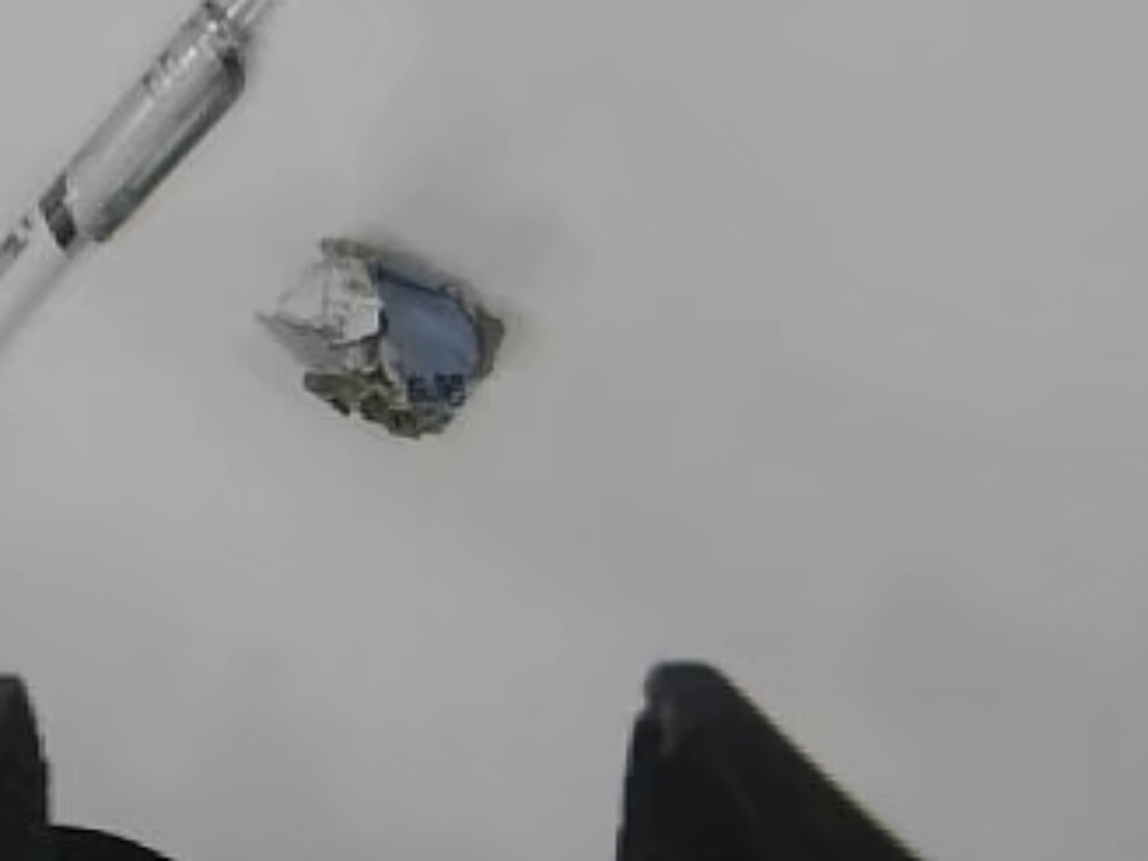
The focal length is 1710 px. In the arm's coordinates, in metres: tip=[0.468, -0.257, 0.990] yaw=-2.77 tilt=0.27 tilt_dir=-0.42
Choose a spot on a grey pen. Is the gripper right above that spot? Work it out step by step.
Grey pen: at (197, 78)
Spot straight below the gripper: (512, 246)
Error right in the image ≈ -0.058 m
Error up in the image ≈ 0.030 m
Image right, in the arm's axes = (cos(yaw), sin(yaw)) = (cos(-2.77), sin(-2.77)) = (-0.932, -0.363)
Image up, in the arm's axes = (-sin(yaw), cos(yaw)) = (0.363, -0.932)
Move = error right · image right + error up · image up = -0.058 · (-0.932, -0.363) + 0.030 · (0.363, -0.932) = (0.065, -0.007) m
Goal = tip + move = (0.468, -0.257) + (0.065, -0.007) = (0.533, -0.264) m
Length of the move = √(0.065² + (-0.007)²) = 0.065 m
Lined up (within 0.02 m)? 0.065 ≥ 0.02, so no
